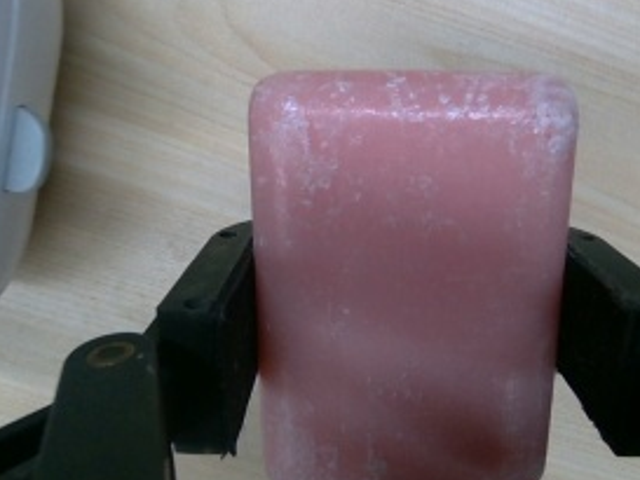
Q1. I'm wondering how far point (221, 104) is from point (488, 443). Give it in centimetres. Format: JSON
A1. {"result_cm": 12.6}

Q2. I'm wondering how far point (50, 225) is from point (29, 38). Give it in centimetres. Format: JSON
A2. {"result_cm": 7.6}

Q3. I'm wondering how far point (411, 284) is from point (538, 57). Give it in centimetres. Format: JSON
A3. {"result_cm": 11.4}

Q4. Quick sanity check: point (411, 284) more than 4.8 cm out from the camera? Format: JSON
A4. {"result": true}

